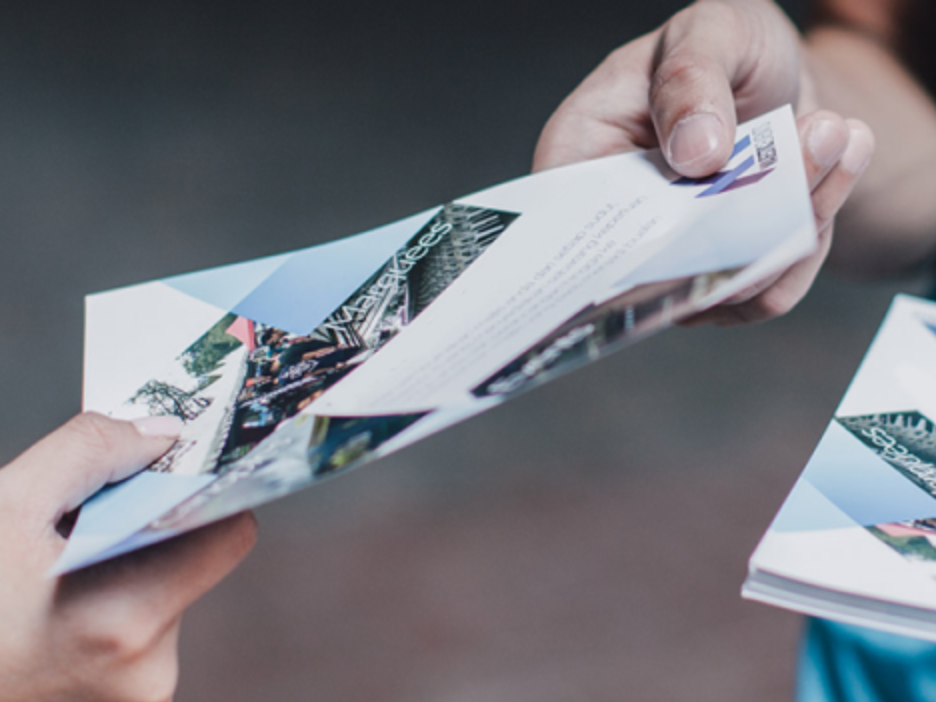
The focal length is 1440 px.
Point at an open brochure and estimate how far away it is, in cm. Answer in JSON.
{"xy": [415, 325], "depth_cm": 35.1}
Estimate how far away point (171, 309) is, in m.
0.370
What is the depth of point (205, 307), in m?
0.371
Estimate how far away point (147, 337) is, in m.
0.364
